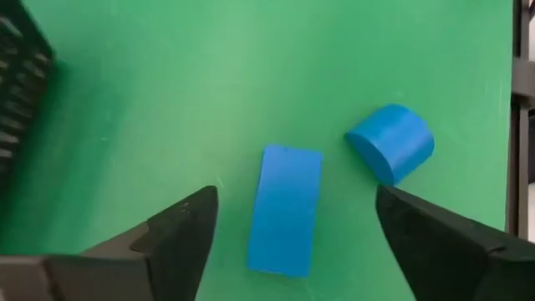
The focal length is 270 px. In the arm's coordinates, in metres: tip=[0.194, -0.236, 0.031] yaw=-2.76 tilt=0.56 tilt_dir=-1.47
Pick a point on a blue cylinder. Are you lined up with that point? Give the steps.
Blue cylinder: pixel (393, 141)
Spot straight below the gripper: (284, 201)
Offset right in the picture ≈ 0.052 m
Offset up in the picture ≈ 0.029 m
Picture right, in the arm's axes = (cos(yaw), sin(yaw)) = (cos(-2.76), sin(-2.76)) = (-0.928, -0.372)
Picture up, in the arm's axes = (-sin(yaw), cos(yaw)) = (0.372, -0.928)
Move = offset right × picture right + offset up × picture up = 0.052 × (-0.928, -0.372) + 0.029 × (0.372, -0.928) = (-0.037, -0.046) m
Goal = tip + move = (0.194, -0.236) + (-0.037, -0.046) = (0.157, -0.282) m
Length of the move = √((-0.037)² + (-0.046)²) = 0.059 m
Lined up (within 0.02 m)? 0.059 ≥ 0.02, so no
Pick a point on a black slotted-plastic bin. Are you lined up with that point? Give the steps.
Black slotted-plastic bin: pixel (27, 54)
Spot straight below the gripper: (284, 201)
Offset right in the picture ≈ -0.120 m
Offset up in the picture ≈ 0.066 m
Picture right, in the arm's axes = (cos(yaw), sin(yaw)) = (cos(-2.76), sin(-2.76)) = (-0.928, -0.372)
Picture up, in the arm's axes = (-sin(yaw), cos(yaw)) = (0.372, -0.928)
Move = offset right × picture right + offset up × picture up = -0.120 × (-0.928, -0.372) + 0.066 × (0.372, -0.928) = (0.136, -0.017) m
Goal = tip + move = (0.194, -0.236) + (0.136, -0.017) = (0.330, -0.253) m
Length of the move = √(0.136² + (-0.017)²) = 0.137 m
Lined up (within 0.02 m)? 0.137 ≥ 0.02, so no
